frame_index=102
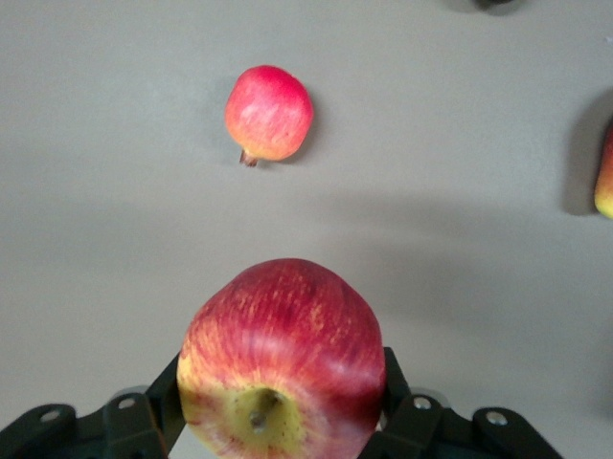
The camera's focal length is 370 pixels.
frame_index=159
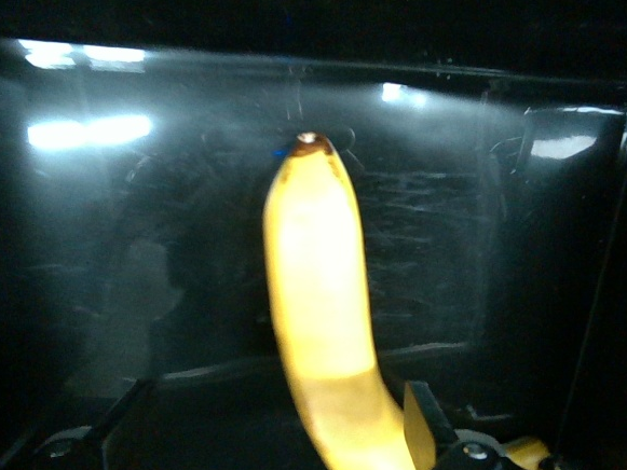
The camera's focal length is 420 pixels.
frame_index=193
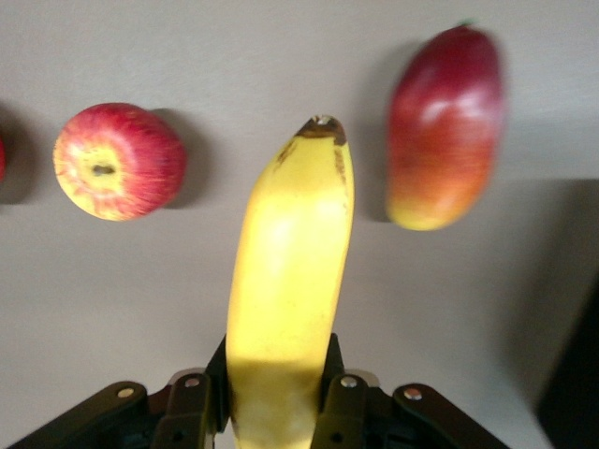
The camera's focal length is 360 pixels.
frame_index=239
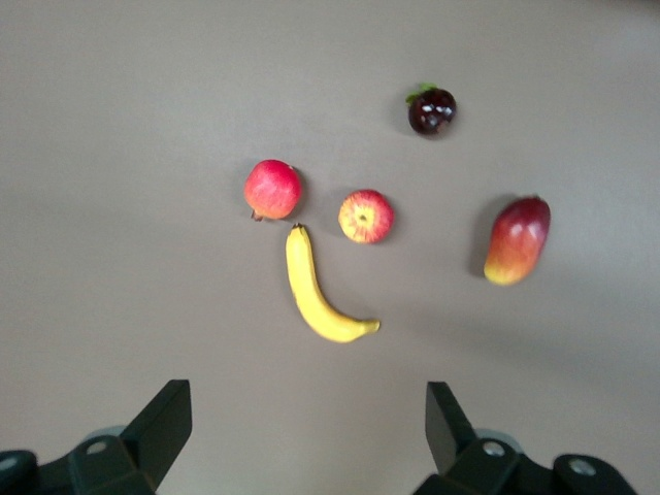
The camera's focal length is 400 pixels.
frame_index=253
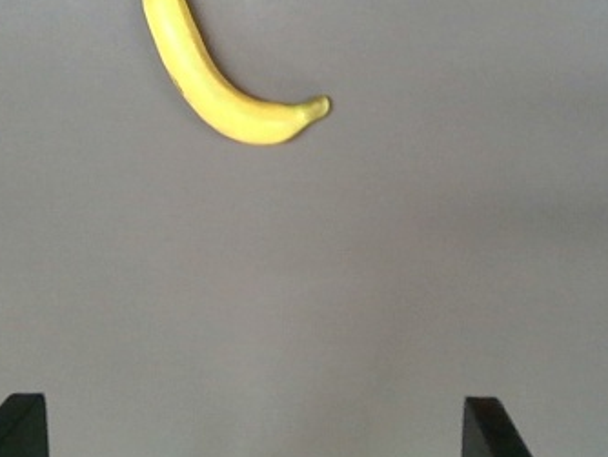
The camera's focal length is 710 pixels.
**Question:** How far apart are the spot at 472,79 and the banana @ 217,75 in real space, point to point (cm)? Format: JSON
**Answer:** {"value_cm": 22.0}

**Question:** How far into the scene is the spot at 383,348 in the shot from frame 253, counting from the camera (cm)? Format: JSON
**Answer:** {"value_cm": 69.4}

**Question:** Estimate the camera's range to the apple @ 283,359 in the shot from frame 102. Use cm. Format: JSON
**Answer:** {"value_cm": 10.9}

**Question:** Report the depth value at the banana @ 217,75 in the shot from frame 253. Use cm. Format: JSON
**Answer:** {"value_cm": 60.1}

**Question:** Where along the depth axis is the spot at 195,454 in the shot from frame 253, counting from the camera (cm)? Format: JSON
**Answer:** {"value_cm": 75.4}

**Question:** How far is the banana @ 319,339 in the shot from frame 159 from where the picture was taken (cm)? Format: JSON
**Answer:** {"value_cm": 14.9}

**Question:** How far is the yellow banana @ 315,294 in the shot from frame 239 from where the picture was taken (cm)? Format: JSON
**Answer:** {"value_cm": 57.2}

